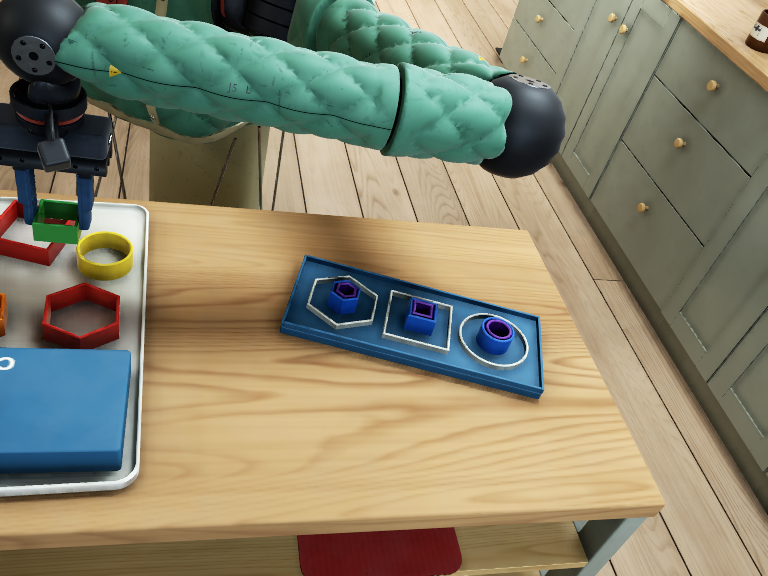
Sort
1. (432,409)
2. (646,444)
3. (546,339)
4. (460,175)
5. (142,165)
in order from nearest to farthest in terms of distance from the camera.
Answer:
(432,409) < (546,339) < (646,444) < (142,165) < (460,175)

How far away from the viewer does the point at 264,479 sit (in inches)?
28.01

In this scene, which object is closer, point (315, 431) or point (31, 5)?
point (31, 5)

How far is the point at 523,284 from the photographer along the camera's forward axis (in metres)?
1.05

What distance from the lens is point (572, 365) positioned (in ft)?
3.09

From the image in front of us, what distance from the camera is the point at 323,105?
70.3cm

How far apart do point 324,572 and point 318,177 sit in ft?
6.66

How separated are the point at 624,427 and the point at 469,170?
220.2 cm

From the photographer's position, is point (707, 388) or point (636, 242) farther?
point (636, 242)

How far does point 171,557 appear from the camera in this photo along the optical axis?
2.540ft

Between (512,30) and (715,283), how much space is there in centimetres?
194.3

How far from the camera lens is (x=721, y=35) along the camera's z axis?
2161mm

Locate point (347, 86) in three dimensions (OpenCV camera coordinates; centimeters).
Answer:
(-3.6, -19.8, 70.0)

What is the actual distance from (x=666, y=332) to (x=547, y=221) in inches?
26.22

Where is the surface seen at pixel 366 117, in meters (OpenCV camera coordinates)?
(-0.018, -0.171, 0.712)

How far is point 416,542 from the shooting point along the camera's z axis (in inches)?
33.51

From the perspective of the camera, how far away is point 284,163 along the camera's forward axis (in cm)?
269.8

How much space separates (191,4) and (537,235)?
1824 millimetres

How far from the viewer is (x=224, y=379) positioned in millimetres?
792

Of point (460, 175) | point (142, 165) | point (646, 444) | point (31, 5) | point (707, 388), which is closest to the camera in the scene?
point (31, 5)

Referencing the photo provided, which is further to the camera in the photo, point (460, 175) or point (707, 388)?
point (460, 175)

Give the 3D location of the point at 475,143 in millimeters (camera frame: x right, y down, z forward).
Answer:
(99, -157, 771)

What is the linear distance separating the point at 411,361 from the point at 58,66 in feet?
1.61
